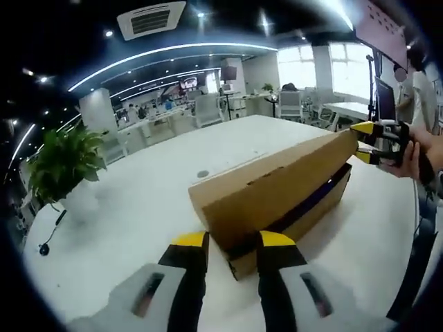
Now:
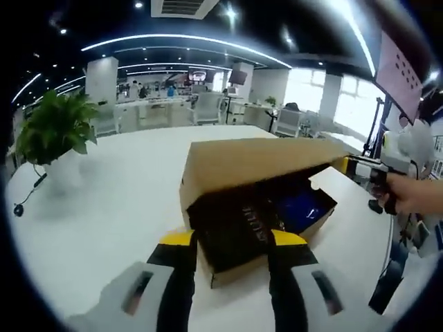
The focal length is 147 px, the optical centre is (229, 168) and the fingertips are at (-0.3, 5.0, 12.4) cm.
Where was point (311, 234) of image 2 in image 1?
[332, 205]
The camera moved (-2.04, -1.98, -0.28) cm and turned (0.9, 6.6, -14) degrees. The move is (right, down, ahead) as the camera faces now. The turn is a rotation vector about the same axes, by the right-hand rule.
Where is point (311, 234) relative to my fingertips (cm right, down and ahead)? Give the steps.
Match in image 1: (332, 205)
Lens distortion: too large to triangulate
Depth ≈ 26.9 cm
Right of the camera ≈ 18.4 cm
Down from the camera ≈ 15.0 cm
From the fingertips = (right, down, depth) - fingertips = (18.4, 15.0, 26.9) - (-0.3, 5.0, 12.4) = (18.7, 10.0, 14.5) cm
Would closing now pinch that exact spot? no
